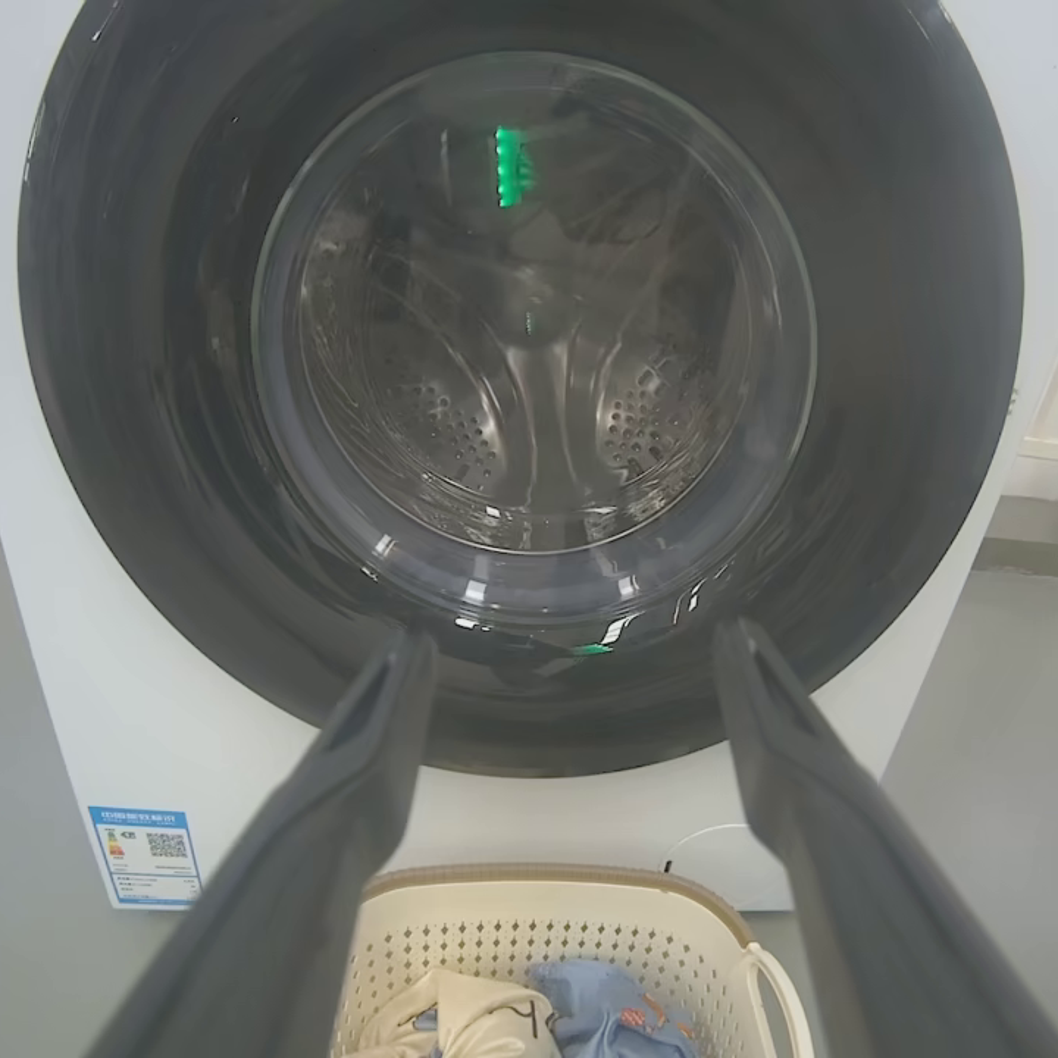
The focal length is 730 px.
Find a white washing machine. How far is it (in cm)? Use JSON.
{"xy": [513, 325], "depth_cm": 39.8}
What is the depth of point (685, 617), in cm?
42.7
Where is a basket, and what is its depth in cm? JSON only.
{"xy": [473, 920], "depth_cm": 48.2}
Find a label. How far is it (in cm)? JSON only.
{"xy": [147, 850], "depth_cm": 50.7}
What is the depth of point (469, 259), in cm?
37.7
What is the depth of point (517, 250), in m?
0.376
